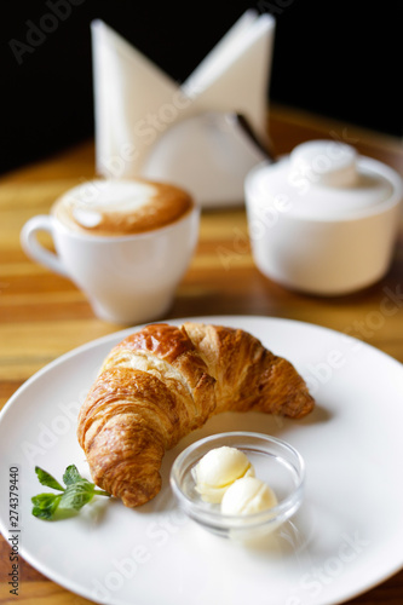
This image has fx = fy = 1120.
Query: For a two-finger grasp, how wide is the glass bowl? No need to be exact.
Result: 3in.
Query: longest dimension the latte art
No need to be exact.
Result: 3in.
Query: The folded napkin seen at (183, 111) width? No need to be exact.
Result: 6in.
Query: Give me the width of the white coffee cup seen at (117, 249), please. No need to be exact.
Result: 4in.
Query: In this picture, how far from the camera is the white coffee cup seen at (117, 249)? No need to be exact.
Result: 27in.
